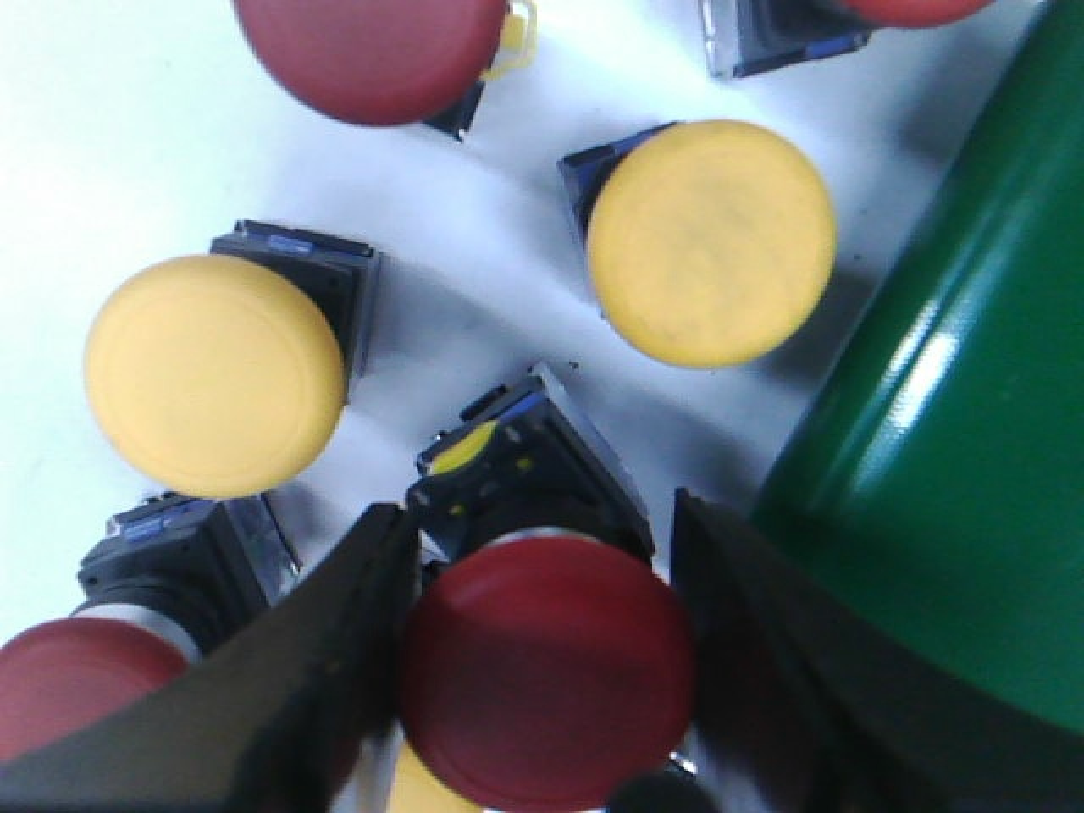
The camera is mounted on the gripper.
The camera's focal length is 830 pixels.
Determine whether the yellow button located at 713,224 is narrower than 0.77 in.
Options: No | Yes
No
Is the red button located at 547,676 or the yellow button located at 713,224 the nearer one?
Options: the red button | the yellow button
the red button
